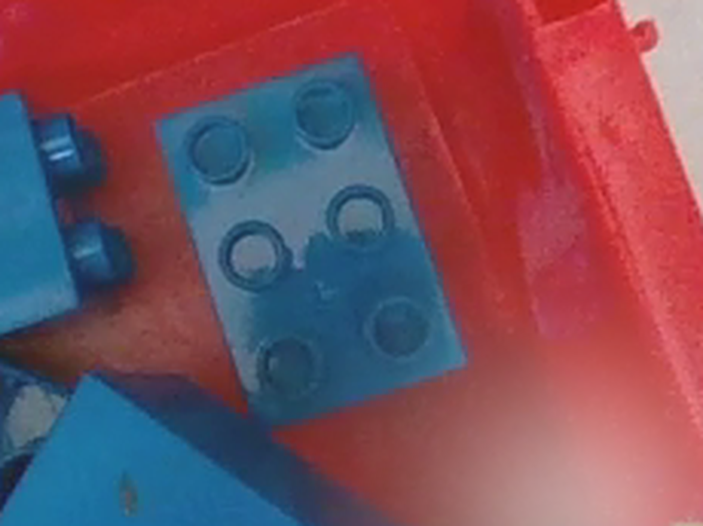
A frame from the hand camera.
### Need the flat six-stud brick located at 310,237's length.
1.8 inches

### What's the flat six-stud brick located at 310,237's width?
1.2 inches

